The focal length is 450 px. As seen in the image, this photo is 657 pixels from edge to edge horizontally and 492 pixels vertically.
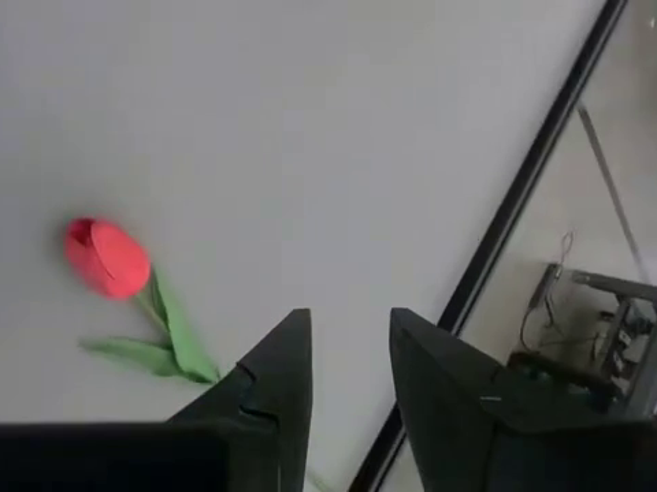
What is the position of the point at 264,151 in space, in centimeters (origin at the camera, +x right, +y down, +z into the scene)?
(-4.1, -6.0, 28.0)

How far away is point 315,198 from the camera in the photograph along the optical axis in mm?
313

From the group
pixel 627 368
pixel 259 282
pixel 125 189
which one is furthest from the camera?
pixel 627 368

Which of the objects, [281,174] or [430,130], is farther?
[430,130]

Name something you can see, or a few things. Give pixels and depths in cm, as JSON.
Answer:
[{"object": "red tulip", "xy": [107, 257], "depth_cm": 21.1}]

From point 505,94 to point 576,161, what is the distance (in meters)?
2.309

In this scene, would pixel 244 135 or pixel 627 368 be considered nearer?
pixel 244 135

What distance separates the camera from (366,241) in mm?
353

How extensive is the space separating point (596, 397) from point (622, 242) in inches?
56.02

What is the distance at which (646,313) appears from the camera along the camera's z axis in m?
2.413

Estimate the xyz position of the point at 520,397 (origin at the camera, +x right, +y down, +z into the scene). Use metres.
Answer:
(0.028, 0.022, 0.066)

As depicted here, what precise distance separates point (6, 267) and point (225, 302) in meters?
0.121

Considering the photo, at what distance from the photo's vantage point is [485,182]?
1.445 ft

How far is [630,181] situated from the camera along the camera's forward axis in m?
2.889

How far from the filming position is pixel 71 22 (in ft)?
0.660

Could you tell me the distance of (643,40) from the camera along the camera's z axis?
2.612 metres

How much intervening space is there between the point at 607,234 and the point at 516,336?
103.7cm

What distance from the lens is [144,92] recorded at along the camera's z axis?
228 millimetres
